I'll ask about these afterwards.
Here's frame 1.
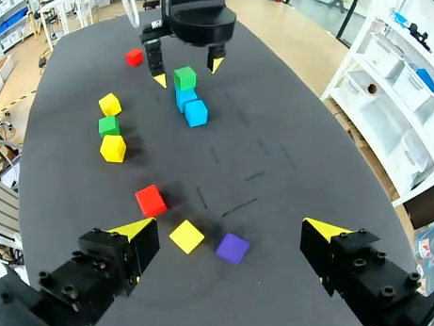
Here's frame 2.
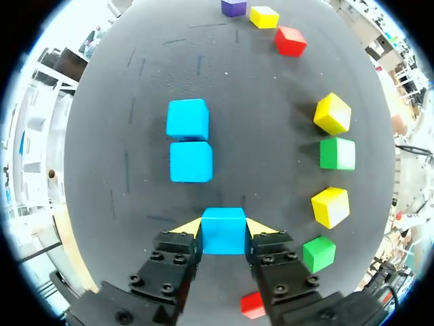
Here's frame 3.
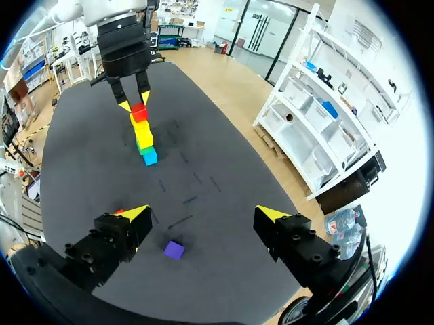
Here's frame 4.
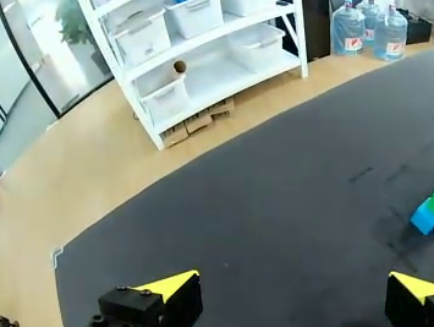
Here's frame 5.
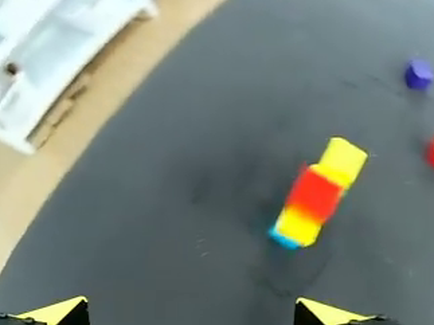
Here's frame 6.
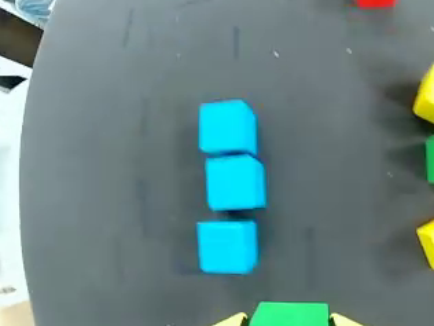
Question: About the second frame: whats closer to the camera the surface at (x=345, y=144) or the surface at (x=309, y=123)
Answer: Should be the surface at (x=345, y=144).

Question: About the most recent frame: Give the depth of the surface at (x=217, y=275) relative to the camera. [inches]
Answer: Roughly 7.9 inches from the viewpoint.

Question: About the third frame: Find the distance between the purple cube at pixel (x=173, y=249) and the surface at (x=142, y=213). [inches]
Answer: They're about 7.1 inches apart.

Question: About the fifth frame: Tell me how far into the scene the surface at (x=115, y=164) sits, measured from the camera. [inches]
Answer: Estimated at 14.4 inches.

